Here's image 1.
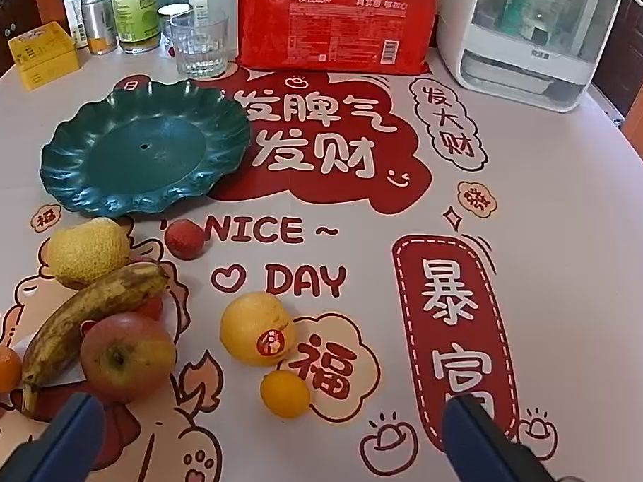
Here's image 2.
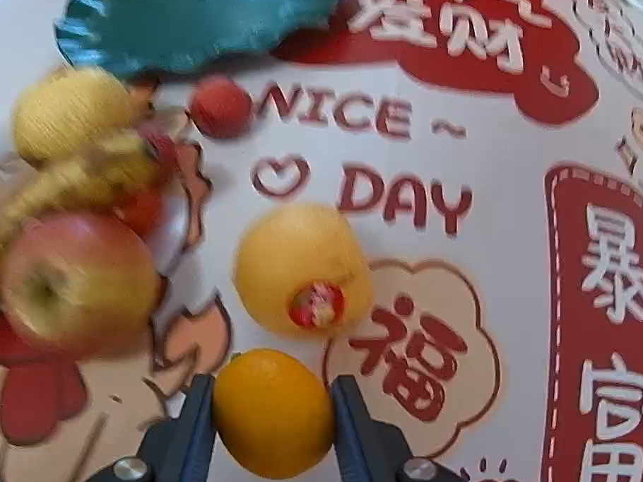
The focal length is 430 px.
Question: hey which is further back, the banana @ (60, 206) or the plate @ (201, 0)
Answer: The plate.

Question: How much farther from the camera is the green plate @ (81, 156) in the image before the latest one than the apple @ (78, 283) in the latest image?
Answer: 310mm.

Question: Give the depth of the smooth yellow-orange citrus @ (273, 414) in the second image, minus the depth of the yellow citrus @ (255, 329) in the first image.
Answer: -190mm.

